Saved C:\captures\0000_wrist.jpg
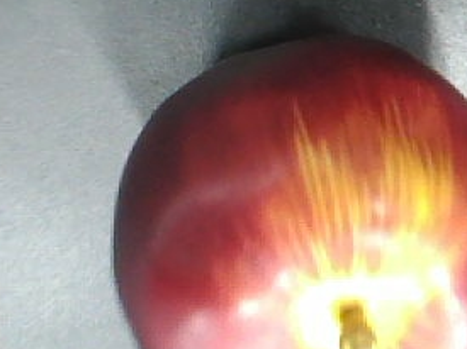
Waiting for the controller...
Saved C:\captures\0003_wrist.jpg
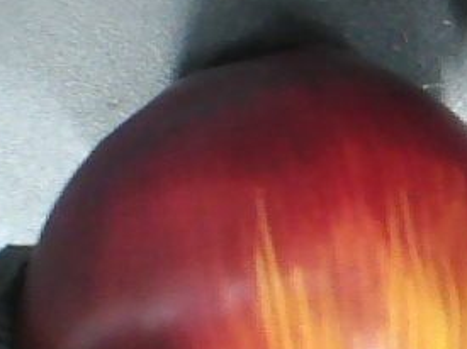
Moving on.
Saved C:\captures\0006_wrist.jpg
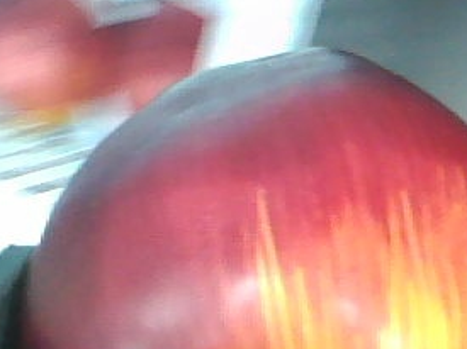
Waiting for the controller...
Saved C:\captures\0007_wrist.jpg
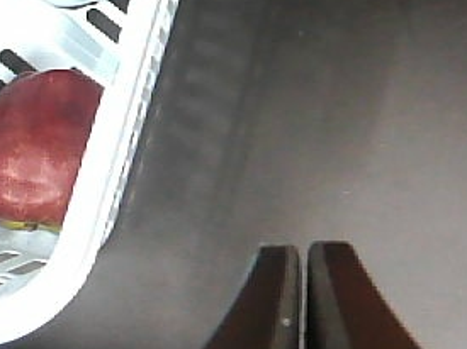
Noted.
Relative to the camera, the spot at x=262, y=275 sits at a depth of 4 inches.
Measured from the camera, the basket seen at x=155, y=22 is 13 inches away.
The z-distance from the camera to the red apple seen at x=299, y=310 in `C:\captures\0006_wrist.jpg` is 3 inches.
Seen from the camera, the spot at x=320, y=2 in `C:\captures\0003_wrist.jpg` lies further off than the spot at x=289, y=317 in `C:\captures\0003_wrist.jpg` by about 2 inches.
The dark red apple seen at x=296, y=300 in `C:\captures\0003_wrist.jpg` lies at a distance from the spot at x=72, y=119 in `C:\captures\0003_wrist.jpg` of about 3 inches.
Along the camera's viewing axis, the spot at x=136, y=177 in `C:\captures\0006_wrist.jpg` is 4 inches out.
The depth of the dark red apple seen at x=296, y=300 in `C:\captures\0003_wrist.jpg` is 3 inches.
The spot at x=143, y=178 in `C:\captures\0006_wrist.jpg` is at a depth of 4 inches.
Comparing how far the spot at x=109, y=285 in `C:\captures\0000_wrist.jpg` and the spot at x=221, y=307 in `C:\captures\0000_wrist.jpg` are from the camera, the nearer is the spot at x=221, y=307 in `C:\captures\0000_wrist.jpg`.
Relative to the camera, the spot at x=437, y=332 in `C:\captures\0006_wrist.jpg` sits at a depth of 4 inches.
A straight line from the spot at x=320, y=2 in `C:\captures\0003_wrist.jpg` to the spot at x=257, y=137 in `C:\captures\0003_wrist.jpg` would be 2 inches long.
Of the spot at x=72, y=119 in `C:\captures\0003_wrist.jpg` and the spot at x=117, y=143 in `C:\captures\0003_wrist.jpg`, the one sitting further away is the spot at x=72, y=119 in `C:\captures\0003_wrist.jpg`.
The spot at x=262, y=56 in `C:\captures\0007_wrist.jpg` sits 19 inches from the camera.
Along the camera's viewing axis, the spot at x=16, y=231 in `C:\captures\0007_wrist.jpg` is 18 inches out.
